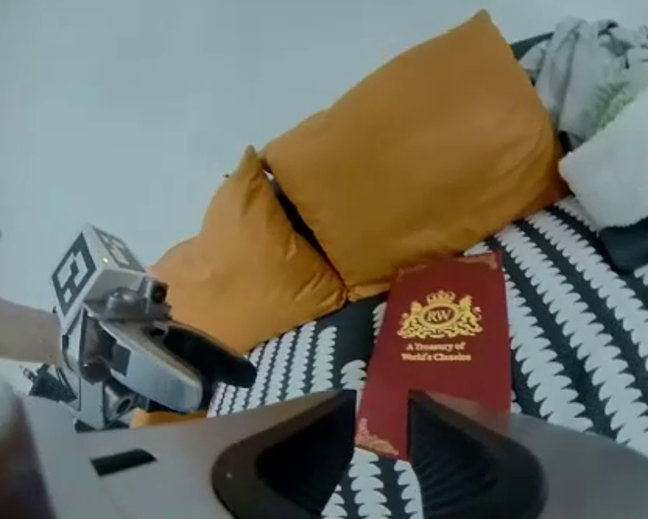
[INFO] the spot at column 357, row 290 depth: 0.48 meters
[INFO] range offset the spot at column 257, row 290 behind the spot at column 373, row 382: 0.21 meters
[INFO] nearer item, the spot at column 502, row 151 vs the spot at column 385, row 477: The spot at column 385, row 477
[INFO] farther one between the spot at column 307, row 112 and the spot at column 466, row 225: The spot at column 307, row 112
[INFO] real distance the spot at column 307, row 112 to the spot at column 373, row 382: 0.53 meters
